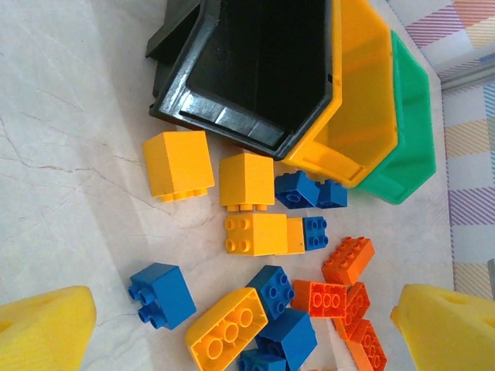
Say the depth of the yellow plastic brick seen at [219, 335].
Options: 208 mm | 326 mm
208 mm

In the real world, how wide is the blue brick seen at [158, 286] (mm)?
27 mm

Need the blue brick seen at [158, 286]'s length.
Options: 20 mm | 42 mm
42 mm

From the camera, how far is the blue brick seen at [158, 286]?
Options: 38 mm | 18 mm | 171 mm | 81 mm
171 mm

